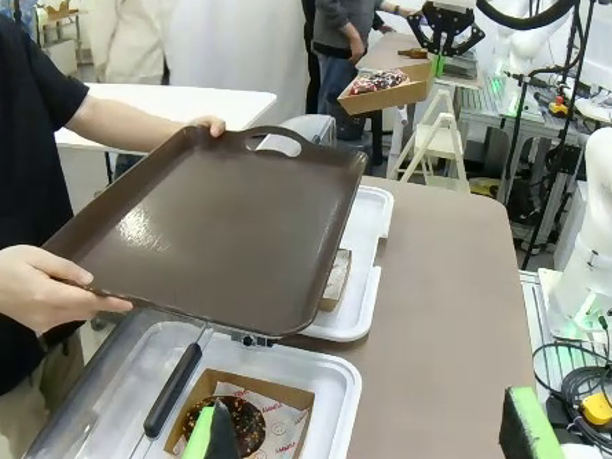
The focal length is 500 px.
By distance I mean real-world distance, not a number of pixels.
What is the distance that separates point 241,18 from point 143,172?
262.3 centimetres

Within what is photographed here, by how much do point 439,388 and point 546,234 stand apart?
2.31 m

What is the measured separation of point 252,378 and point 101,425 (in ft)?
0.64

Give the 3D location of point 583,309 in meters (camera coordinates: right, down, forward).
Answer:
(0.570, 0.159, 0.905)

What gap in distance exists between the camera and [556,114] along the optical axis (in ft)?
7.52

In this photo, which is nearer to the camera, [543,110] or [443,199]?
[443,199]

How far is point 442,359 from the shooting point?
67.0 centimetres

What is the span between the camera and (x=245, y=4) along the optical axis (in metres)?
2.88

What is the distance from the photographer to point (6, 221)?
552 millimetres

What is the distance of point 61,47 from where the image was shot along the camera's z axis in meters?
3.26

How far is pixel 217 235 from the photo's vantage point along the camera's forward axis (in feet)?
1.86

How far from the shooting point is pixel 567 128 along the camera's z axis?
6.876 feet

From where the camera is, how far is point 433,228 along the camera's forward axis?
0.96 metres

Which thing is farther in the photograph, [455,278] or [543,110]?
[543,110]

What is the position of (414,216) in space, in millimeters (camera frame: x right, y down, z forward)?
(220, -28, 995)

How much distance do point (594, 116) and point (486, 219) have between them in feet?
5.16

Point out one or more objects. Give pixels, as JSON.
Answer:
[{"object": "chocolate donut", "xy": [239, 423]}]

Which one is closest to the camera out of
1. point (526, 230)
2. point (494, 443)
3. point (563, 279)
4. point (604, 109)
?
point (494, 443)
